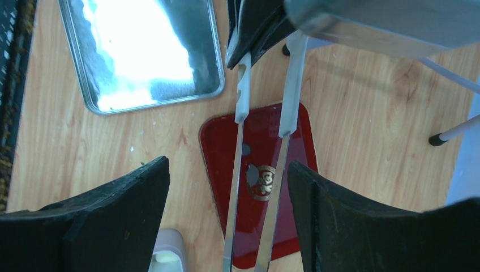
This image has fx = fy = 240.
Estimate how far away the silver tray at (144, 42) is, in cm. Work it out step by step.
Actual span ≈ 18.9 cm
Opposite edges: (73, 58), (217, 35)
Apparent span = √((217 − 73)² + (58 − 35)²) = 146 px
Depth = focal length × actual span ÷ apparent span = 240 × 18.9 ÷ 146 = 31.1 cm
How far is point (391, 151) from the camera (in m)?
0.422
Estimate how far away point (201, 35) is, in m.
0.337
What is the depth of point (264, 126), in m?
0.368
